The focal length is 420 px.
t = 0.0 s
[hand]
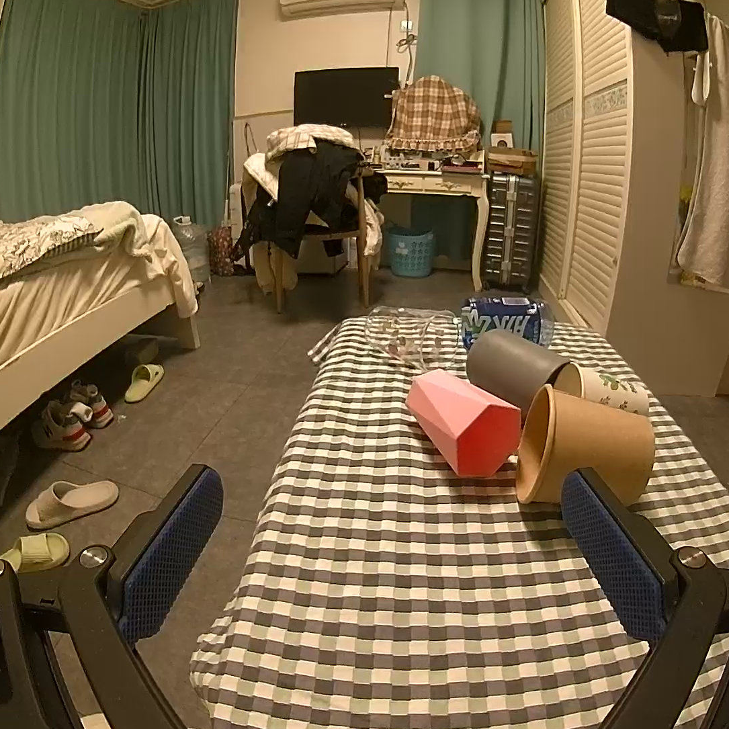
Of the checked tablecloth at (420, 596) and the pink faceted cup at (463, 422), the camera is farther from the pink faceted cup.
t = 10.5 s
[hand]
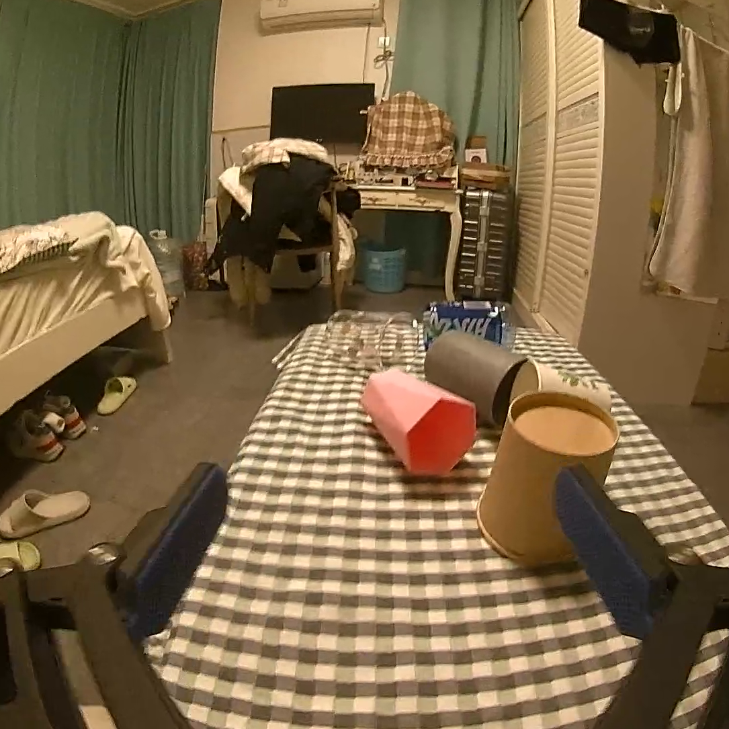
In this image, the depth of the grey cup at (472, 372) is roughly 37.4 cm.
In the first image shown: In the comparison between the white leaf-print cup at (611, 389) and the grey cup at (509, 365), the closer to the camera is the white leaf-print cup.
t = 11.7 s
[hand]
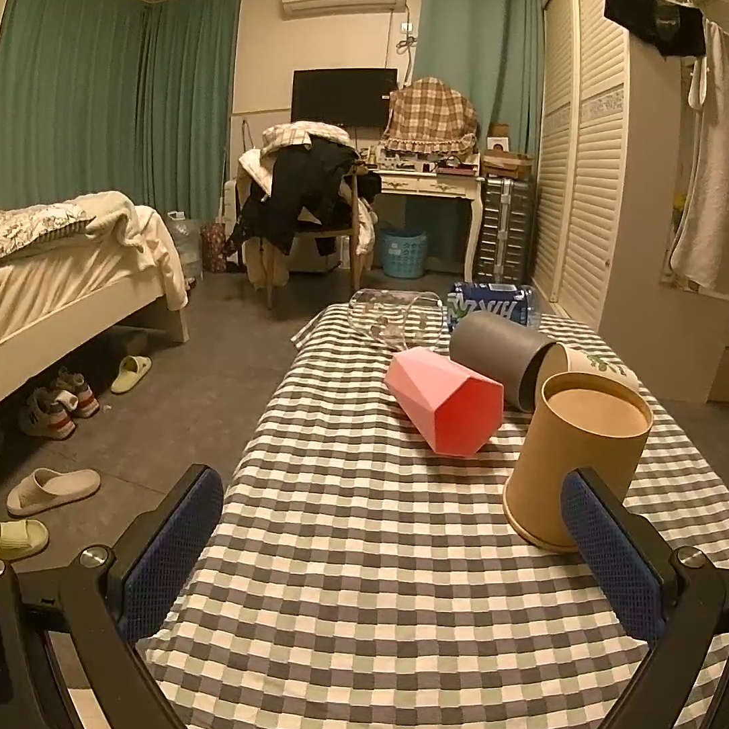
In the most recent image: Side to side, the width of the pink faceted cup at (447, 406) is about 5.9 cm.
